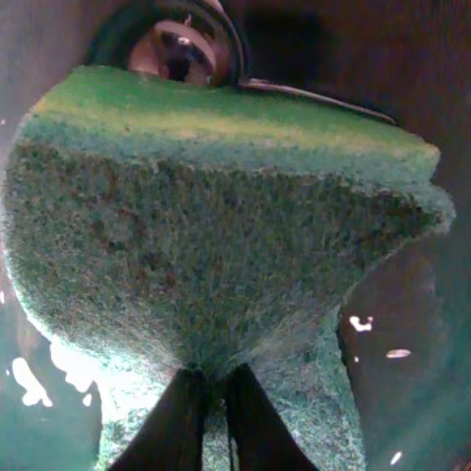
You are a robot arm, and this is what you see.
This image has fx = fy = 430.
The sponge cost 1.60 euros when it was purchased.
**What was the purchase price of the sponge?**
1.60 euros.

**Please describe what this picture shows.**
A dark-tipped gripper pinches a green scrub sponge with a yellowish band along its upper edge, against a dark, shiny surface with a round, reflective metallic-looking part near the top.

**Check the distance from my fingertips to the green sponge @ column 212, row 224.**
0.04 m.

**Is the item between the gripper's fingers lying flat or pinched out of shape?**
Pinched out of shape.

